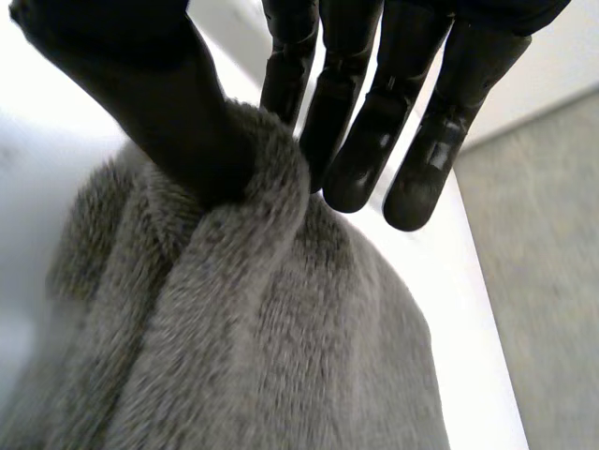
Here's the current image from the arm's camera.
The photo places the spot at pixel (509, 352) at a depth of 58.3 centimetres.
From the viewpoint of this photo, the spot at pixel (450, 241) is 58.4 centimetres away.
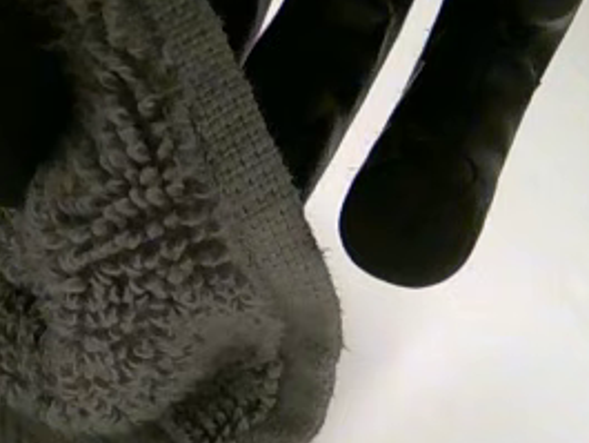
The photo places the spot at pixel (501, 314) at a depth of 28.5 centimetres.
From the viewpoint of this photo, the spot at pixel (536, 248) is 32.7 centimetres away.
